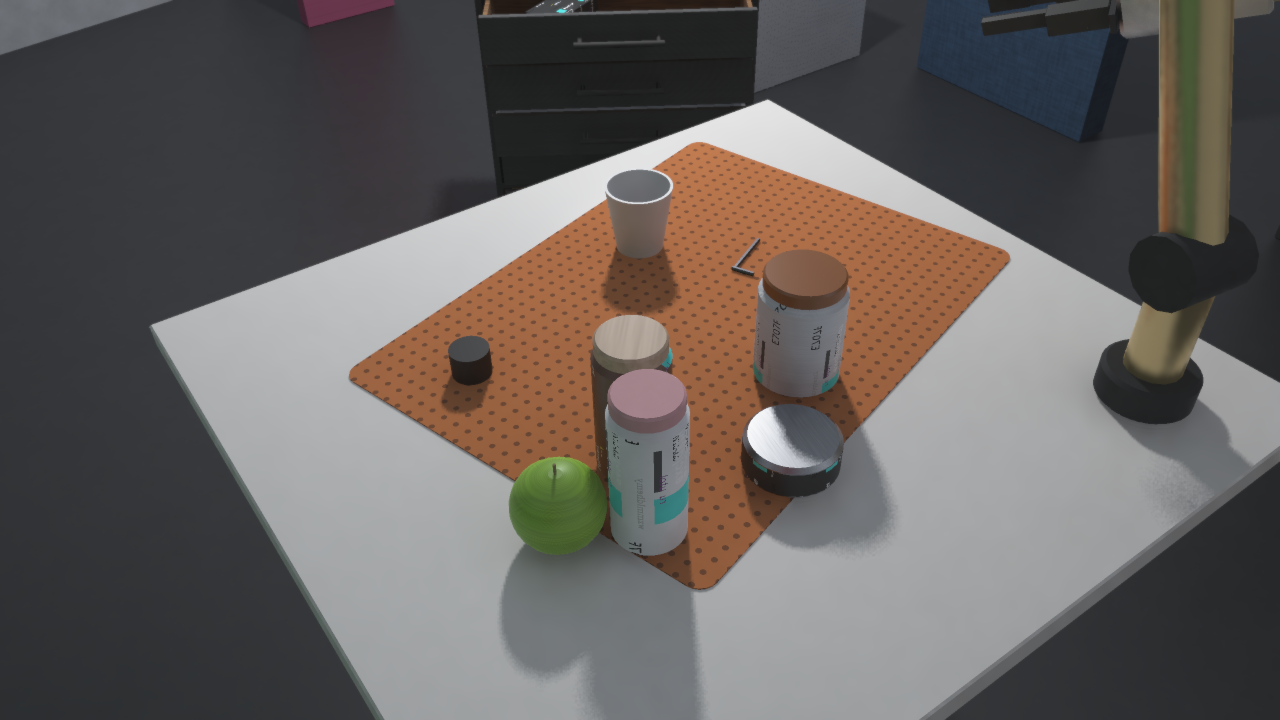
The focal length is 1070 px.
1. How far do you reckon the cap at column 470, row 360 is from the cup at column 642, row 218? Use centimetres. Reply in plain English.
25.5 cm or so.
2. From where this photo was taken, how far away is the hex key at column 743, row 258? Use centimetres. Reply in plain English.
Close to 115.3 cm.
3. Compare the surface at column 651, row 455 with the can at column 792, row 450: which one is closer to the camera? Reply in plain English.
The nearer one is the surface at column 651, row 455.
4. For this image, determine the depth of the cup at column 642, row 218. Use centimetres. Reply in plain English.
Close to 112.1 cm.
